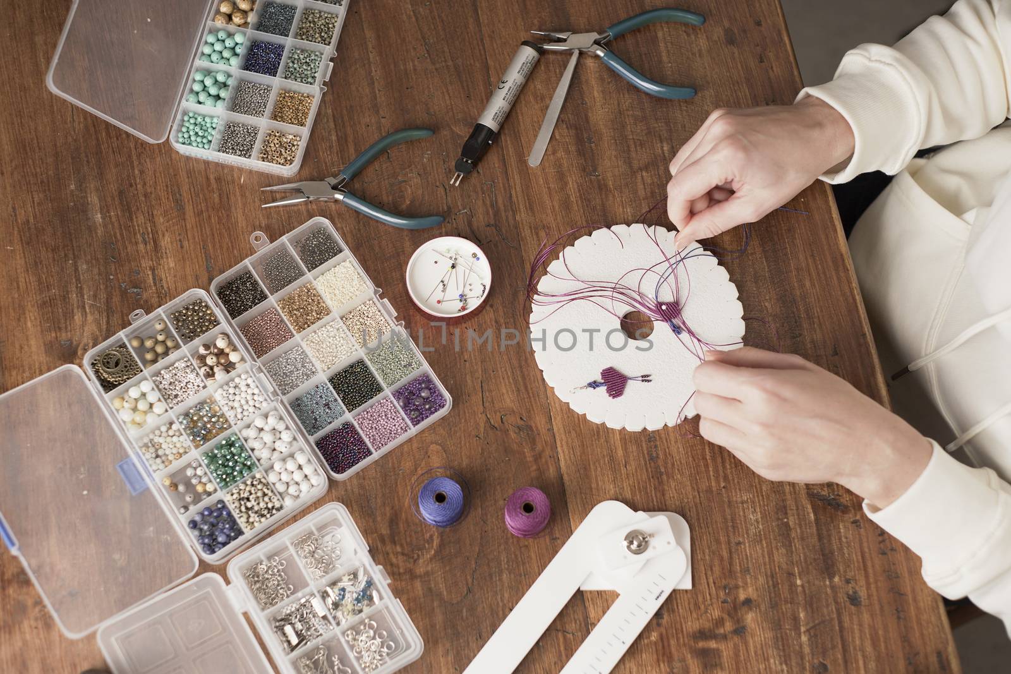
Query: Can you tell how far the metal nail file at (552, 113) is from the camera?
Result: Approximately 66.2 centimetres
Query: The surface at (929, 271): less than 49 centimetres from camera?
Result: No
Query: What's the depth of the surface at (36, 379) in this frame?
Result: Approximately 60.0 centimetres
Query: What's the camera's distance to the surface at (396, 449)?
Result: Approximately 60.9 centimetres
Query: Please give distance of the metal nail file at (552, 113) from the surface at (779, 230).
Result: Approximately 17.8 centimetres
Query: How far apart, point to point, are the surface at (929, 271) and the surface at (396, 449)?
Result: Approximately 38.3 centimetres
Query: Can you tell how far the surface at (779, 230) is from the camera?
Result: Approximately 64.8 centimetres
